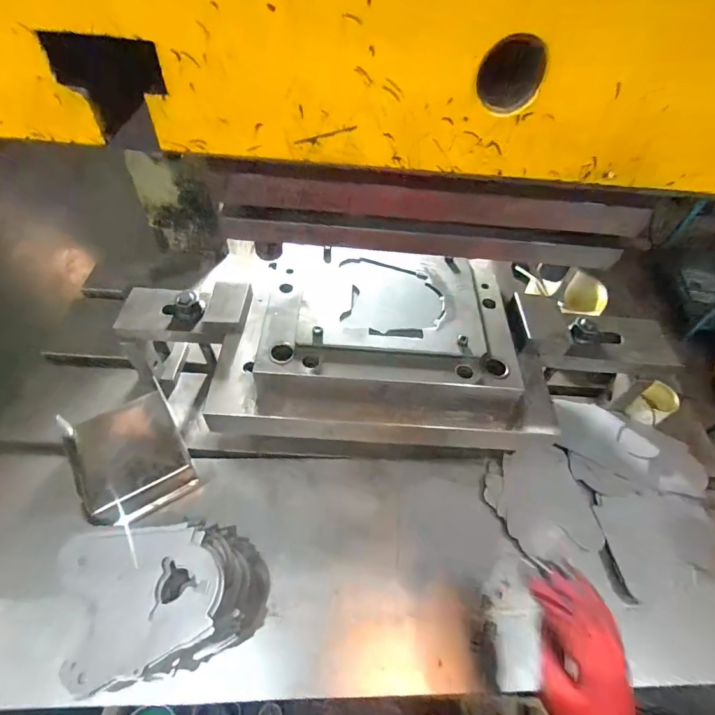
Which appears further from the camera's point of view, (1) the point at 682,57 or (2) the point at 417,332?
(2) the point at 417,332

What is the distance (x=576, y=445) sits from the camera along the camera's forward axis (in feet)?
2.148

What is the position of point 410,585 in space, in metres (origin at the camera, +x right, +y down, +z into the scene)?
(0.069, 0.294, 0.527)

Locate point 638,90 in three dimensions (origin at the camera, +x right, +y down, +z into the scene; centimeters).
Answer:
(10.6, -10.1, 15.5)

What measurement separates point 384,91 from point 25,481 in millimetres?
692

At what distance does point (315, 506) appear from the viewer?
567mm

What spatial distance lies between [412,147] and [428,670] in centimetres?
54.3

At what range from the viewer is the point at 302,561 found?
52.8 centimetres

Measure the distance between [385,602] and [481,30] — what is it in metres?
0.562

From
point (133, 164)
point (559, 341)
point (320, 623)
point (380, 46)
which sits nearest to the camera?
point (380, 46)

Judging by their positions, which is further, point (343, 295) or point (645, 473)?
point (645, 473)

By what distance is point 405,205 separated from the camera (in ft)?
1.066

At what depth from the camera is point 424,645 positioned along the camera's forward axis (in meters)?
0.488

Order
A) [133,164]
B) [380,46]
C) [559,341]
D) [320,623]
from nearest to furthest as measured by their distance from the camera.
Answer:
[380,46]
[320,623]
[559,341]
[133,164]

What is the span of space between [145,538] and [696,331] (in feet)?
7.600

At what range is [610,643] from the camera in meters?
0.341

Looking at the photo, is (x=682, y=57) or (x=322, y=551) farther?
(x=322, y=551)

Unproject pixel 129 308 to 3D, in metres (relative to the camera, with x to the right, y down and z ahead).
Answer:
(-0.328, -0.071, 0.590)

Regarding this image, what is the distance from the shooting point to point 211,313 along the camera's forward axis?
21.72 inches

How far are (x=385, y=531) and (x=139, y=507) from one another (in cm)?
32.1

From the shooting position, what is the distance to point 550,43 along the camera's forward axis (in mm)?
145

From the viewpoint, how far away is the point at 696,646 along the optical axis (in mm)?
490

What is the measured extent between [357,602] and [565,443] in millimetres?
405
